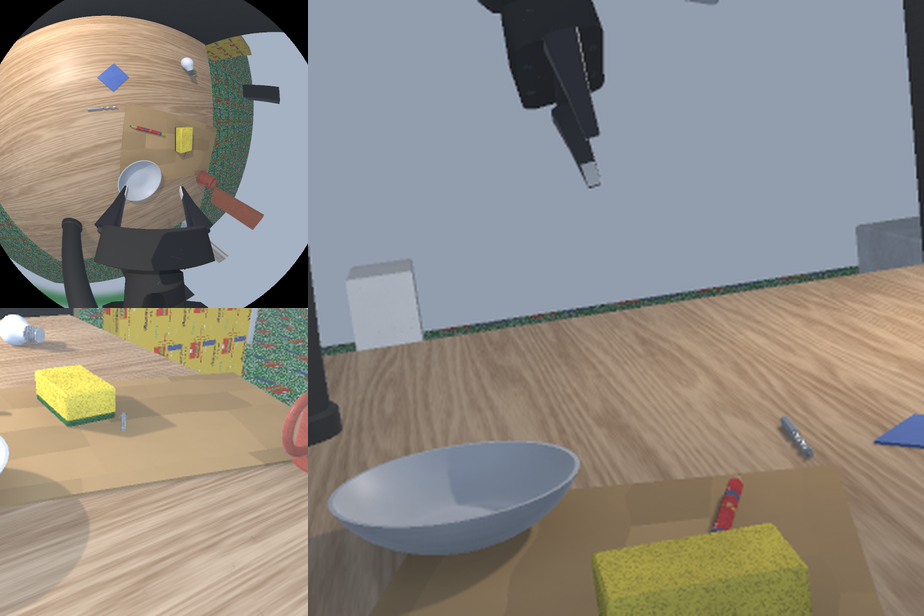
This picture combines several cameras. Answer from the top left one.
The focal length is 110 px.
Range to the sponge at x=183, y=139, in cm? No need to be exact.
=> 38cm
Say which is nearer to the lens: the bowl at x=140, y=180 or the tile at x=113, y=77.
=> The tile
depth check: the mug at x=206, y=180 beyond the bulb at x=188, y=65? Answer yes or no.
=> Yes
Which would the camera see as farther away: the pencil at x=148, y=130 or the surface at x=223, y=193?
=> The surface at x=223, y=193
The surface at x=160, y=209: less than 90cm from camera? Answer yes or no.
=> Yes
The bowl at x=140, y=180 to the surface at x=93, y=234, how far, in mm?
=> 357mm
